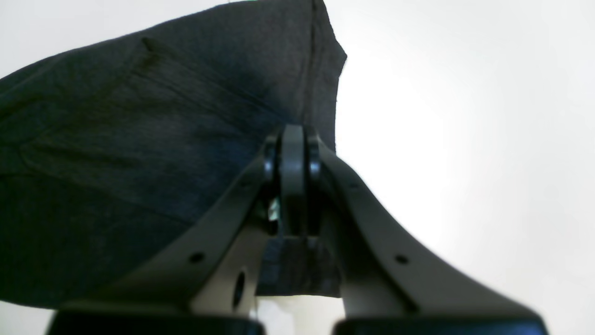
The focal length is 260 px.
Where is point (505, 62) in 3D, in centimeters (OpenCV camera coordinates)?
(15.5, -7.8, 18.8)

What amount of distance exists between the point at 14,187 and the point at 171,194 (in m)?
0.129

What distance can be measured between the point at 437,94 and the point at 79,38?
0.976ft

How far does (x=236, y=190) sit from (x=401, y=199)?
0.498ft

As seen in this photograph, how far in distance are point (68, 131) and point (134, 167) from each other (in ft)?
0.193

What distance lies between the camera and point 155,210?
19.4 centimetres

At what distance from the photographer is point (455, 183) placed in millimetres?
193

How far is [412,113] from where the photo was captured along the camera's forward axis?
0.636 ft

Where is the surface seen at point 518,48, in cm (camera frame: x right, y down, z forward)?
(16.4, -8.9, 18.7)

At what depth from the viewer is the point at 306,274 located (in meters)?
0.190

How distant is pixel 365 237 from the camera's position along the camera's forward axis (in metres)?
0.063

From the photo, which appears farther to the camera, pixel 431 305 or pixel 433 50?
pixel 433 50

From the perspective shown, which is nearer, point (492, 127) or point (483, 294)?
point (483, 294)

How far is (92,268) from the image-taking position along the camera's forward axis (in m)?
0.200

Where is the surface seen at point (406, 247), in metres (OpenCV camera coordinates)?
(0.026, 0.019, 0.060)

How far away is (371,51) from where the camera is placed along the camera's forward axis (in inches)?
7.68

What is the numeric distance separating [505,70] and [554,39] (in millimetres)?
43

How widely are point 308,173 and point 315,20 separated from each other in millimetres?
149

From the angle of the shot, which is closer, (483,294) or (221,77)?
(483,294)

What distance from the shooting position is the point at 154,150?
194 millimetres

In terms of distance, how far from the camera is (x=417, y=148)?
0.194 metres
